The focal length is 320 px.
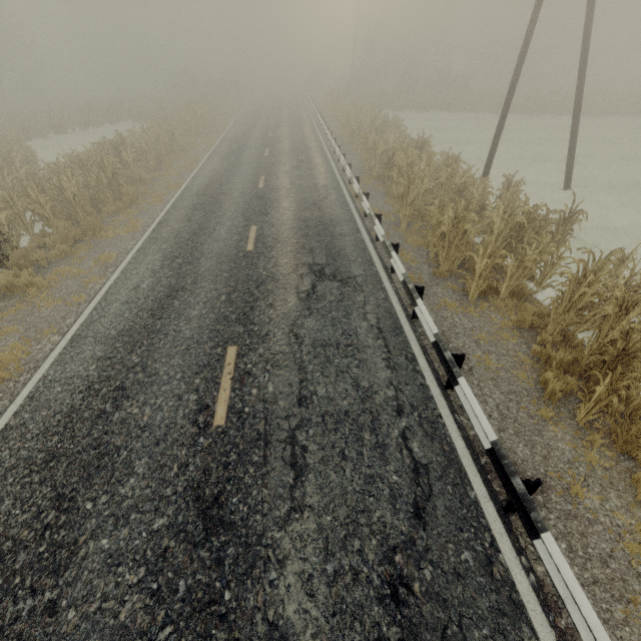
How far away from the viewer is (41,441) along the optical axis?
194 inches

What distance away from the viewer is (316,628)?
3217 mm

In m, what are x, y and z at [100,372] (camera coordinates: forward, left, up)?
(5.99, 4.11, -0.96)

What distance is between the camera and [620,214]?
13266 millimetres

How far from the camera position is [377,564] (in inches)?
143

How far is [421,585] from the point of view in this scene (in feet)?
11.5

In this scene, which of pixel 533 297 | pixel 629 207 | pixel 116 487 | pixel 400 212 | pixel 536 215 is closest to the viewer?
pixel 116 487

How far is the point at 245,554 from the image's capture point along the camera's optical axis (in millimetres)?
3701

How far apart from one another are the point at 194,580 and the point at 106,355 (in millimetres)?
4555

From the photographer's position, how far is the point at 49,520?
159 inches

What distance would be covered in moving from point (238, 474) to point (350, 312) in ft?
13.2

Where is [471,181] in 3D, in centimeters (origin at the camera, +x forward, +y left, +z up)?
(1254, -590, 543)

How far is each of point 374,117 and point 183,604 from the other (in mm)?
24278

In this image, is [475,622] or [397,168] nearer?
[475,622]

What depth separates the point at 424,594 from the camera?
344cm

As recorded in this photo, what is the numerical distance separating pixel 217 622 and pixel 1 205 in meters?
13.2

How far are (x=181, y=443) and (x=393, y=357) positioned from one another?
3.90m

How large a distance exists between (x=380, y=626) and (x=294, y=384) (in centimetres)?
326

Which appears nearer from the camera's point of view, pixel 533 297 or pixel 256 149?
pixel 533 297

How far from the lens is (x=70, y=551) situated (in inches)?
149

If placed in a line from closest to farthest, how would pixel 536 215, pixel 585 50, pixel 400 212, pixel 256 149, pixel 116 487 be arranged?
pixel 116 487 < pixel 536 215 < pixel 400 212 < pixel 585 50 < pixel 256 149

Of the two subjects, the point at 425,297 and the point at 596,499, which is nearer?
the point at 596,499
